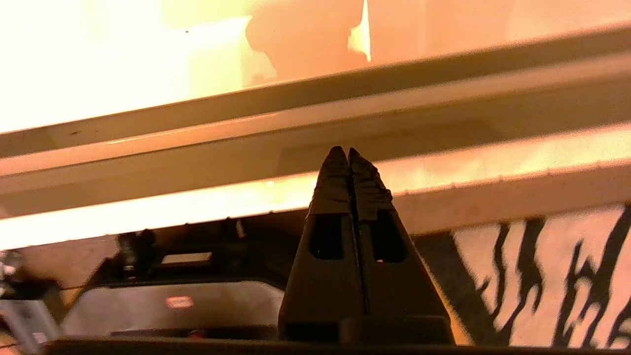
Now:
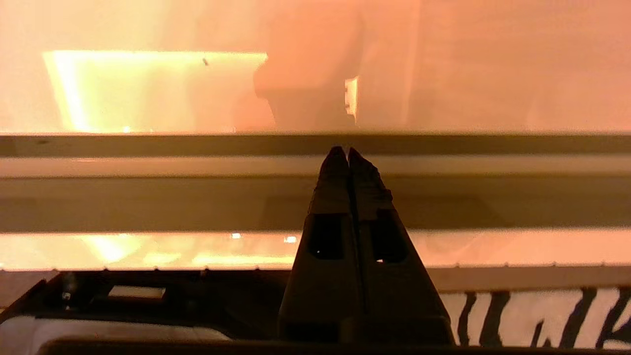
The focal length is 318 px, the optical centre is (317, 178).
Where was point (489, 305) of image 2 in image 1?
[524, 233]
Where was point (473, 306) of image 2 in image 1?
[506, 236]
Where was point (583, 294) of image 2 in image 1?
[625, 209]
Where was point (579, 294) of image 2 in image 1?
[621, 209]
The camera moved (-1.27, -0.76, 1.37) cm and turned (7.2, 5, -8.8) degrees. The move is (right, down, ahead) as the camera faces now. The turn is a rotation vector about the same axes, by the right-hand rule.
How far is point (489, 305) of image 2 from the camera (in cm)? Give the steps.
Match in image 1: (524, 233)
Lens distortion: small
Corrected for the turn = (524, 233) rotated by (-7.2, -5, 8.8) degrees = (480, 300)
Parallax in x = 480 - 489 = -9 px, too small to triangulate
Depth ~ 68.9 cm
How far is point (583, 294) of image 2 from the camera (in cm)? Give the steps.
Match in image 1: (625, 209)
Lens distortion: small
Corrected for the turn = (625, 209) rotated by (-7.2, -5, 8.8) degrees = (572, 289)
Parallax in x = 572 - 583 = -11 px
Pixels from centre = 572 - 317 = 255 px
Depth = (focal length * move right - pixels from centre * move ahead) / parallax = (318 * (-1.27) - 255 * 1.37) / (-11) = (-403.86 - 349.35) / (-11) = -753.21 / (-11) = 68.5 cm
